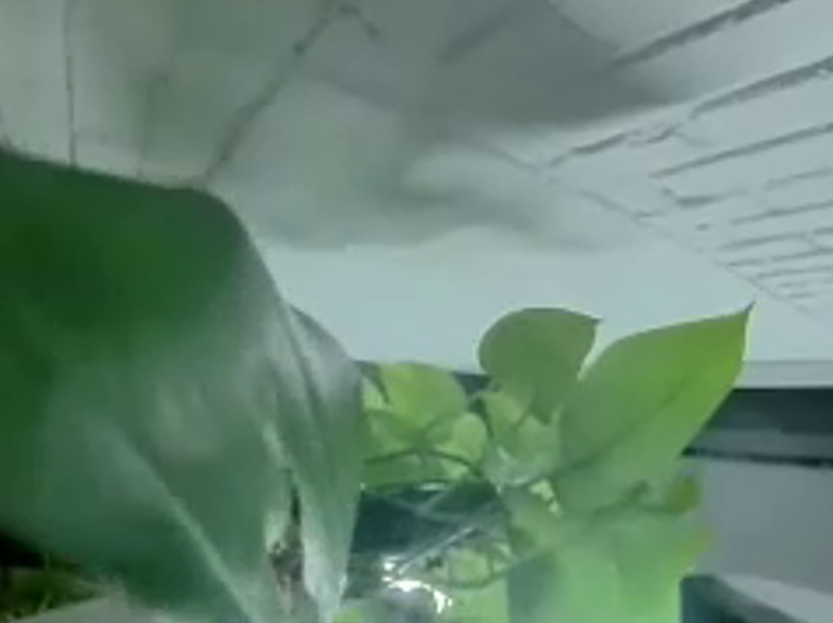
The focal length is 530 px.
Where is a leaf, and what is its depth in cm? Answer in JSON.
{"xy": [652, 386], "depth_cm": 41.5}
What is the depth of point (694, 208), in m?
0.46
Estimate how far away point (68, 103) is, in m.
0.32
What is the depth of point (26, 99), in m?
0.31
